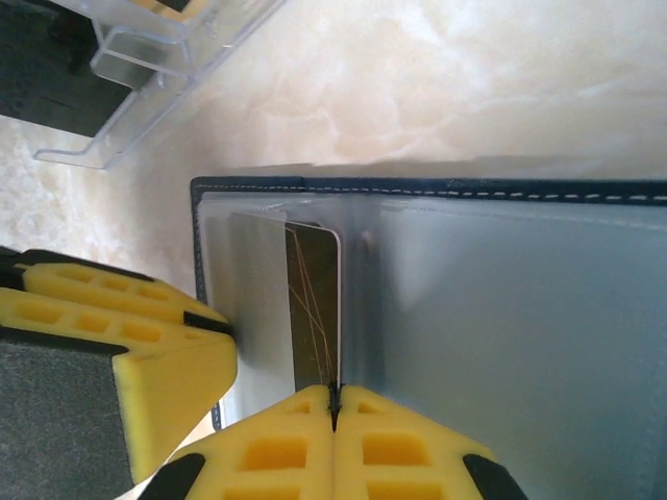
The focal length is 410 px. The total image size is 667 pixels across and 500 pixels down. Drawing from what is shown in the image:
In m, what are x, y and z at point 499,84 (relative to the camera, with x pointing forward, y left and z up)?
(0.079, -0.032, 0.033)

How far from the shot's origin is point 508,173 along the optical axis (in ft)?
0.263

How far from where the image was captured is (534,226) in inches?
3.03

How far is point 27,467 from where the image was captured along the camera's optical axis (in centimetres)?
9.0

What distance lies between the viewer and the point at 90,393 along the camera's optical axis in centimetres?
9.0

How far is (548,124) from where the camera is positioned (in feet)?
0.243

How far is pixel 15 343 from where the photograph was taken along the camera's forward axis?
8.3 cm

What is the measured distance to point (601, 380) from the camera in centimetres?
7.2

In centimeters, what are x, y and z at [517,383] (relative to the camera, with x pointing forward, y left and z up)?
(8.3, -3.8, -2.7)

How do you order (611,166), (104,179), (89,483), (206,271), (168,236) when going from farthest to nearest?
(104,179) → (168,236) → (206,271) → (89,483) → (611,166)

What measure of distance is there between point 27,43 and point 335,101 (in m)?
0.109

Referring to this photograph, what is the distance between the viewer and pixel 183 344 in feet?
0.361

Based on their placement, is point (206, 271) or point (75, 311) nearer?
point (75, 311)

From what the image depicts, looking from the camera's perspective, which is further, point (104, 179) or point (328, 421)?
point (104, 179)

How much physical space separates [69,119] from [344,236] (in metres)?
0.148

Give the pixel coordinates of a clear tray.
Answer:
[145,103]

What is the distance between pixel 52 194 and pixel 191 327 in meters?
0.231
